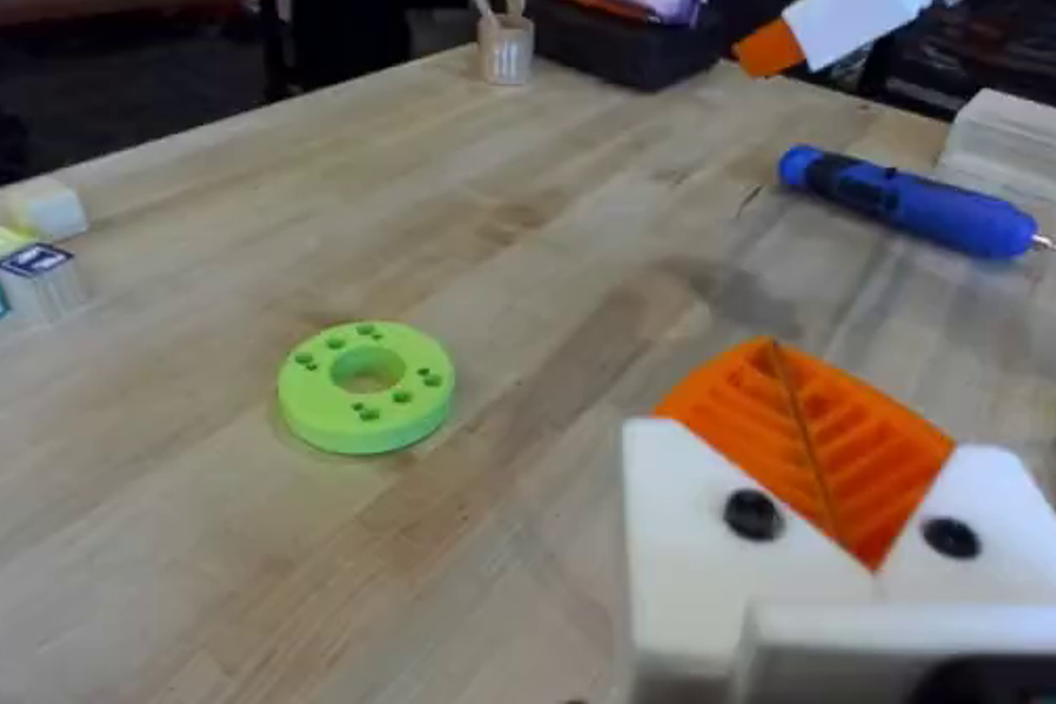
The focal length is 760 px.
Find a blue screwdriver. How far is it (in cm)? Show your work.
Position in the image: (969, 221)
Endpoints: (913, 231), (927, 179)
Size in pixels = √((927 - 913)² + (231 - 179)²) = 54 px
Physical size ≈ 4.4 cm
Distance = focal length · physical size / size in pixels = 760 · 4.4 / 54 = 61.9 cm
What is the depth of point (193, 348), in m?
0.422
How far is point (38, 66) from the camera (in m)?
2.577
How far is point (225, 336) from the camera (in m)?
0.433
